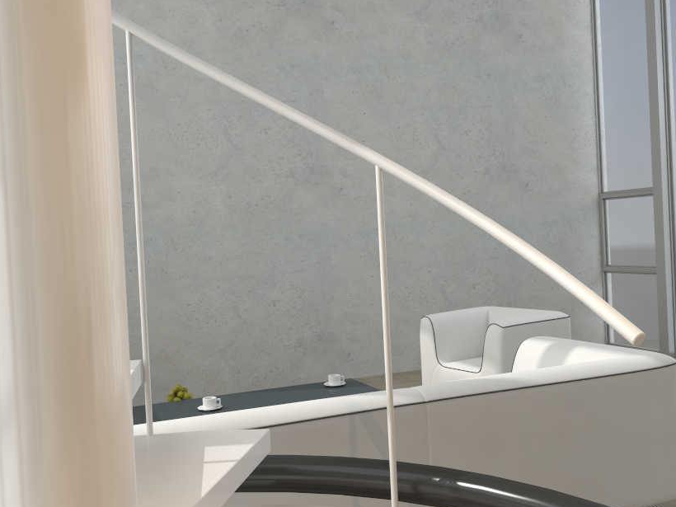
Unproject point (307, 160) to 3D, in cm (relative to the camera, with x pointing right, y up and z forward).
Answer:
(-27, 83, 648)

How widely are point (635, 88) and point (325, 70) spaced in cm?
315

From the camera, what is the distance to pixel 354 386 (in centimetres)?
443

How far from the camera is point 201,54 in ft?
20.1

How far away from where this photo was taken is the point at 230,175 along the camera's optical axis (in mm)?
6214

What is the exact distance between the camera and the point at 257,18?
6.30 meters

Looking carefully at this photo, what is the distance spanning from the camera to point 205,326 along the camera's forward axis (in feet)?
20.1

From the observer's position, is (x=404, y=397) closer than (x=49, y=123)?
No

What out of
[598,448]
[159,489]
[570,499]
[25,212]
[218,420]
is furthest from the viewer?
[598,448]

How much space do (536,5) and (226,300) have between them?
14.3ft

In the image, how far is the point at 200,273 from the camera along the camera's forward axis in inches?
241

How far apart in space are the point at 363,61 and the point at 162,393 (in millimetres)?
3431

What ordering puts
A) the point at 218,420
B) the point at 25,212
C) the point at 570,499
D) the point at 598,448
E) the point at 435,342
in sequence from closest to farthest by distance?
the point at 25,212 < the point at 570,499 < the point at 218,420 < the point at 598,448 < the point at 435,342

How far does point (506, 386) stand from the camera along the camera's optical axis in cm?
284

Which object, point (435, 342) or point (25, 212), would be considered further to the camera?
point (435, 342)

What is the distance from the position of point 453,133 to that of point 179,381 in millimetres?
3439

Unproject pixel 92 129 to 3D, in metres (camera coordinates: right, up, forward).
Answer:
(-0.30, 0.15, 0.89)

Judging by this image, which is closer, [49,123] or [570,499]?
[49,123]

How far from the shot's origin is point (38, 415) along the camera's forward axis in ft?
2.79

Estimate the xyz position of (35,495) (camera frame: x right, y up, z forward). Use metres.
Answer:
(-0.35, -0.28, 0.85)

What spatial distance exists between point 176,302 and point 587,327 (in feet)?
14.1

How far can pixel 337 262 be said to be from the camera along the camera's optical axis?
6.60 metres

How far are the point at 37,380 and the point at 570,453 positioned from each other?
2.54m
